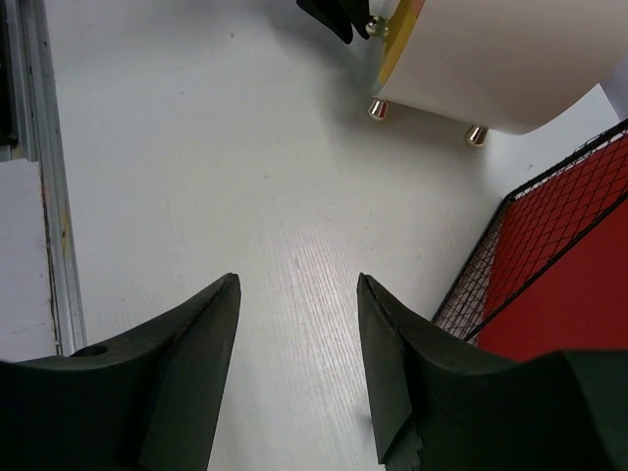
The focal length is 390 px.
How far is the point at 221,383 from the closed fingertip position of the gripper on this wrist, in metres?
0.047

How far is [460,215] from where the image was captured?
0.445m

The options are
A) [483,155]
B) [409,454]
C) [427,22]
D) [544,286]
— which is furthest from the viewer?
[483,155]

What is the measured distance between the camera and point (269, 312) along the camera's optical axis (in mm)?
380

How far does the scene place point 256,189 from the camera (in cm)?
41.8

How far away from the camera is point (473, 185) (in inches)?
18.09

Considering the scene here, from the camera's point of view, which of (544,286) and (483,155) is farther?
(483,155)

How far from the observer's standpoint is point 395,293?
405 millimetres

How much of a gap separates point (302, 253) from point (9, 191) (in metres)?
0.297

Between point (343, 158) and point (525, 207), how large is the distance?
8.04 inches

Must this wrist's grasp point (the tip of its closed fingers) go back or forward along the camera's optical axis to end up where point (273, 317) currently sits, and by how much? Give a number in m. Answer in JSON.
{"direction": "forward", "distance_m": 0.230}

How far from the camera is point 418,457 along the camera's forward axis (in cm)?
7.4

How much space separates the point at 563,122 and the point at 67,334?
2.080 feet

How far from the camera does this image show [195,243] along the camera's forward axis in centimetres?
39.0

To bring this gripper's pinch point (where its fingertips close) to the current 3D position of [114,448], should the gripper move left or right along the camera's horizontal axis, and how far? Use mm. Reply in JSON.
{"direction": "left", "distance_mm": 26}

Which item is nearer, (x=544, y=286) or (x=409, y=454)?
(x=409, y=454)

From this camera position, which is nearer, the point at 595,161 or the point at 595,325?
the point at 595,325

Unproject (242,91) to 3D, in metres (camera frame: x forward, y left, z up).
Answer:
(0.453, 0.085, 0.177)

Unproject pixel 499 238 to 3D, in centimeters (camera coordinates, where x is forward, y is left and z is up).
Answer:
(43.5, -21.1, 0.3)

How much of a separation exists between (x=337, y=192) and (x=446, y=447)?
14.96 inches

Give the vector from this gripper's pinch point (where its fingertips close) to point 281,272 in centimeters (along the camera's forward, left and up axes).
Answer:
(24.5, 2.8, -1.5)

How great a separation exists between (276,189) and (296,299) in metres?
0.122

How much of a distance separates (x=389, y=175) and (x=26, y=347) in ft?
1.308

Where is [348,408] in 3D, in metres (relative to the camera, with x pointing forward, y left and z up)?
(0.364, -0.033, -0.159)

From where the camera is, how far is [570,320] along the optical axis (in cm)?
27.8

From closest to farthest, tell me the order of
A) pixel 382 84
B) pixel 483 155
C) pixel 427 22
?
pixel 427 22
pixel 382 84
pixel 483 155

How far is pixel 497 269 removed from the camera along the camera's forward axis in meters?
0.412
